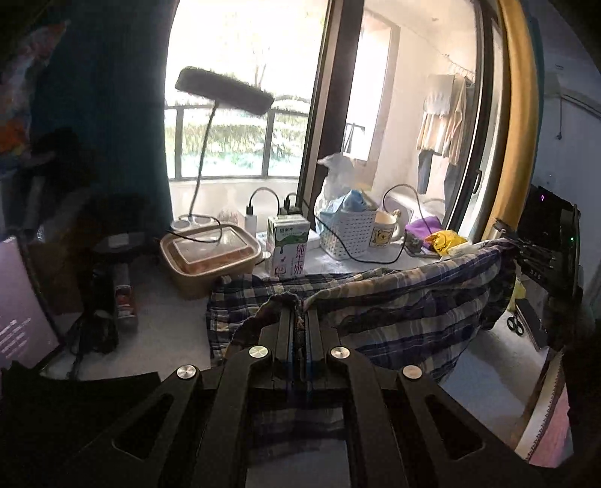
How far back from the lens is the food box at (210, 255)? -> 13.7in.
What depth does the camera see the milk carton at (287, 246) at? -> 15.3in.
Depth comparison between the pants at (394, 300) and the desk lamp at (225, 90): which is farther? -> The desk lamp.
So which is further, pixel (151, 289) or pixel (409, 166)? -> Pixel (409, 166).
